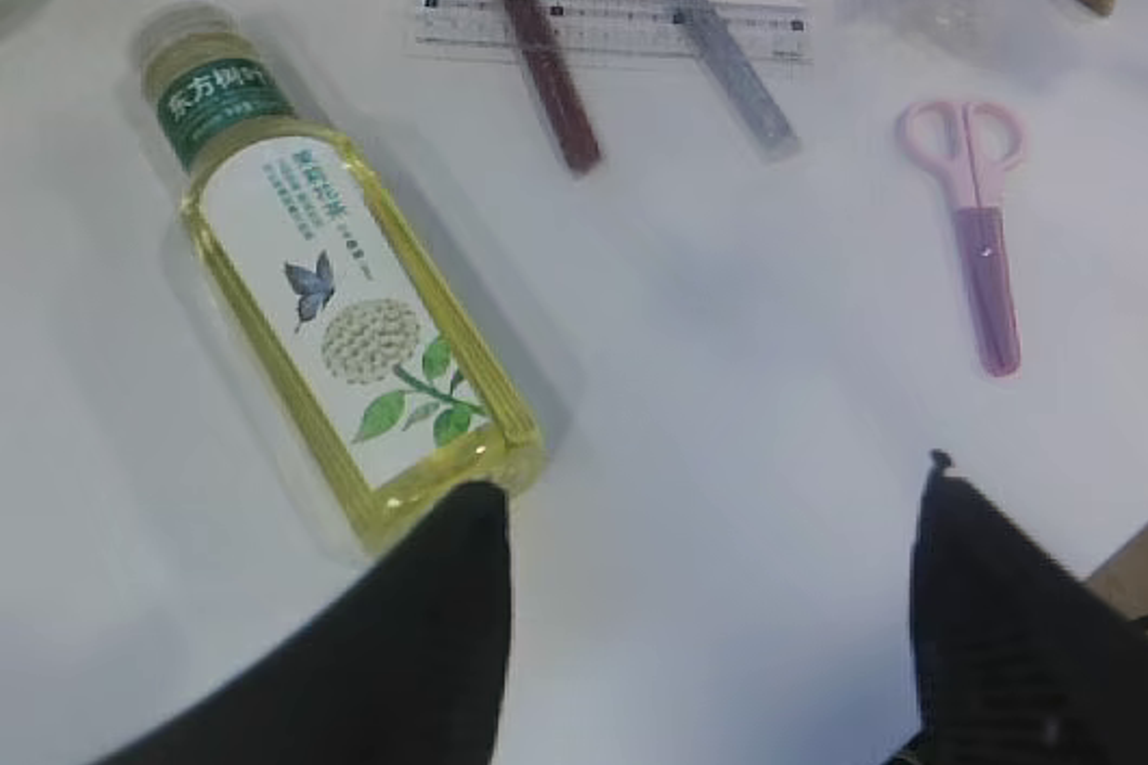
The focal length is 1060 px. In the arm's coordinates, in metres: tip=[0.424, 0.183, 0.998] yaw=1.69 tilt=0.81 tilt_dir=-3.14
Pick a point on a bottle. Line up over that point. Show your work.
Bottle: at (336, 300)
Spot straight below the gripper: (611, 694)
Error right in the image ≈ -0.089 m
Error up in the image ≈ 0.103 m
Image right, in the arm's axes = (cos(yaw), sin(yaw)) = (cos(1.69), sin(1.69)) = (-0.119, 0.993)
Image up, in the arm's axes = (-sin(yaw), cos(yaw)) = (-0.993, -0.119)
Move = error right × image right + error up × image up = -0.089 × (-0.119, 0.993) + 0.103 × (-0.993, -0.119) = (-0.092, -0.101) m
Target = tip + move = (0.424, 0.183) + (-0.092, -0.101) = (0.332, 0.082) m
Length of the move = √((-0.092)² + (-0.101)²) = 0.137 m
Lined up already (within 0.02 m)? 0.137 ≥ 0.02, so no
